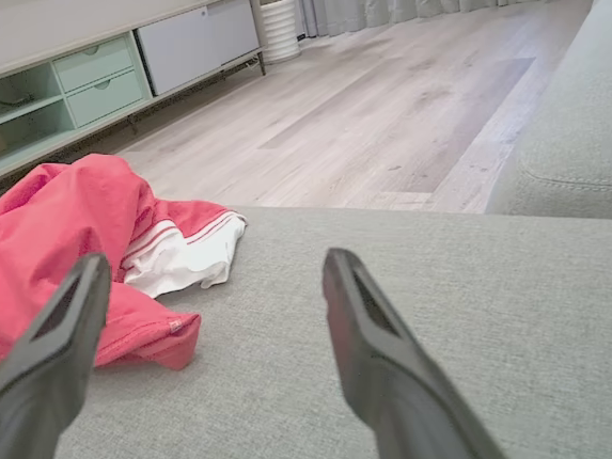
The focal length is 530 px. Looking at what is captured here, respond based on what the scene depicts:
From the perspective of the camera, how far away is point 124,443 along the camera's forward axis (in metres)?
0.258

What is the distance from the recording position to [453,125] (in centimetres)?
168.4

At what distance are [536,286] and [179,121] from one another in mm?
2431

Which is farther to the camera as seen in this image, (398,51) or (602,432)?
(398,51)

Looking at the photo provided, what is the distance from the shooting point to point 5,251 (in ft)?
1.133

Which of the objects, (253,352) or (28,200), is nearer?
(253,352)

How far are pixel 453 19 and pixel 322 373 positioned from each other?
3.397 m

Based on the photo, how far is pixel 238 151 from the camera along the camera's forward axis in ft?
6.322

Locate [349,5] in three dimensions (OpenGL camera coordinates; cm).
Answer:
(29.6, 156.3, -377.9)

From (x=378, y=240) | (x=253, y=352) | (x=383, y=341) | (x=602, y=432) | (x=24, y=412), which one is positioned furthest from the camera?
(x=378, y=240)

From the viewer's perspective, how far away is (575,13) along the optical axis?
2.690 m

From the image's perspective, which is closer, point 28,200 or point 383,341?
point 383,341

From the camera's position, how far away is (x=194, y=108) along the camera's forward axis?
9.017 ft

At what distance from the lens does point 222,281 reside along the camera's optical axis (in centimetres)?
37.6

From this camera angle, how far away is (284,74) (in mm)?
3002

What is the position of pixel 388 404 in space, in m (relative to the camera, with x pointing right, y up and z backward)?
(0.012, -0.026, -0.081)

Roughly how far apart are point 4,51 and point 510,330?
242.9cm

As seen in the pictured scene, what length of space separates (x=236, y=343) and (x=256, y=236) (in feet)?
0.489

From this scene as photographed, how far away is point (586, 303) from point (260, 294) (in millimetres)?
183

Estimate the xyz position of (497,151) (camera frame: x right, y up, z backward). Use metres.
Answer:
(0.481, 0.202, -1.458)

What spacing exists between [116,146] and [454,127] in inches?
59.44

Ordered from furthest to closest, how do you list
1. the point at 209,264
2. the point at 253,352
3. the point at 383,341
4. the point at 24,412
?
the point at 209,264 → the point at 253,352 → the point at 383,341 → the point at 24,412

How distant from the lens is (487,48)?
246.0cm
